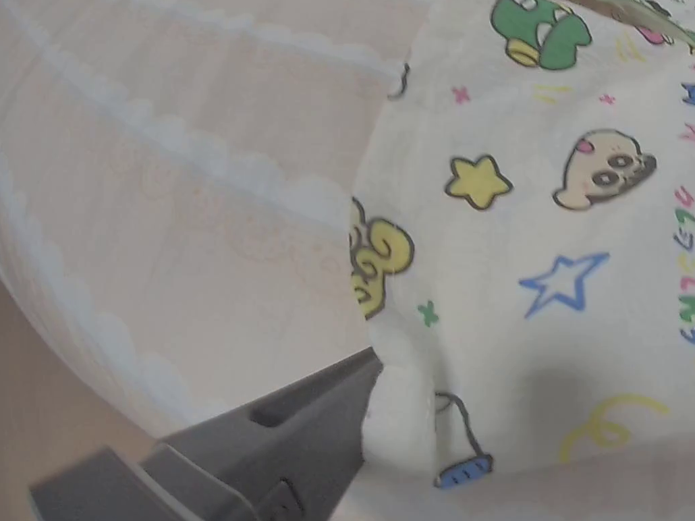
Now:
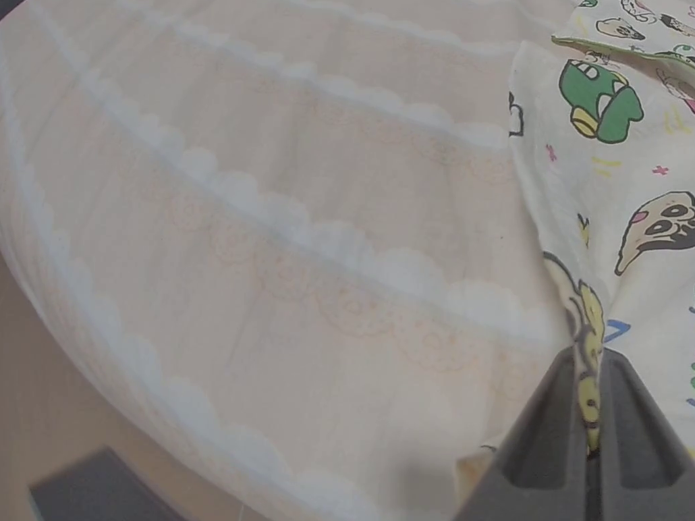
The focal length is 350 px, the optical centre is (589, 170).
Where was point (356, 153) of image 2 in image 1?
[281, 90]
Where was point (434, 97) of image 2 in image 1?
[366, 37]
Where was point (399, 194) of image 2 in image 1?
[317, 125]
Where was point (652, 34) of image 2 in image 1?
out of view
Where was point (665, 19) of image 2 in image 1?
out of view
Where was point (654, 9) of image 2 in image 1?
out of view
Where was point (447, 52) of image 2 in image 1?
out of view
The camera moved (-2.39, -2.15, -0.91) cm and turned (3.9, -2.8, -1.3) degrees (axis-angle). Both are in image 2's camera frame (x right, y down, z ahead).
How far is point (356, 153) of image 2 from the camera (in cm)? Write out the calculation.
Match in image 1: (281, 90)
Lens distortion: too large to triangulate
Estimated depth ≈ 13.5 cm
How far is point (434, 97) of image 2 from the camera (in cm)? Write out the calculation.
Match in image 1: (366, 37)
Lens distortion: too large to triangulate
Estimated depth ≈ 17.4 cm
